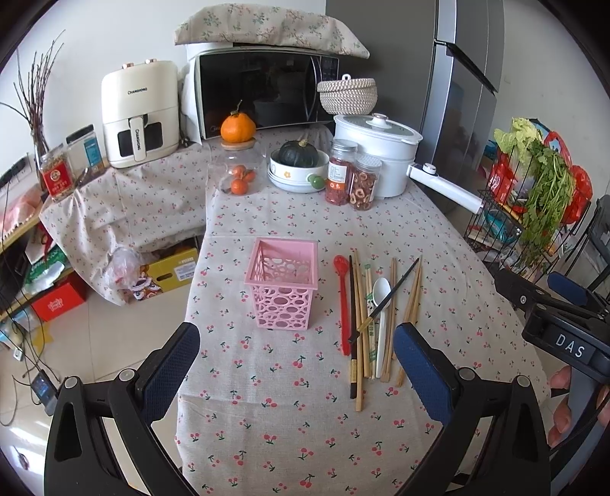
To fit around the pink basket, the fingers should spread 8 cm.
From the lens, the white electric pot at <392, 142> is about 45 cm away.
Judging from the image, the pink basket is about 12 cm long.
